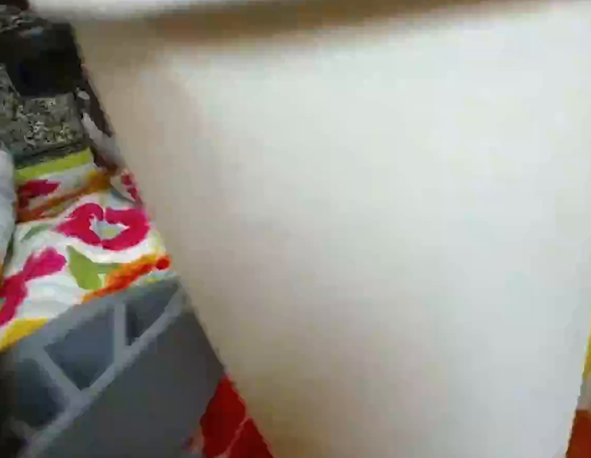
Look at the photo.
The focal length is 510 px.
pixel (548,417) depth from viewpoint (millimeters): 71
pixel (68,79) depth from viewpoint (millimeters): 228
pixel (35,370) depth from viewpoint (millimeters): 78
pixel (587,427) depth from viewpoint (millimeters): 110
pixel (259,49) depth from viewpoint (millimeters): 36
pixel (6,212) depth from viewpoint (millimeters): 295
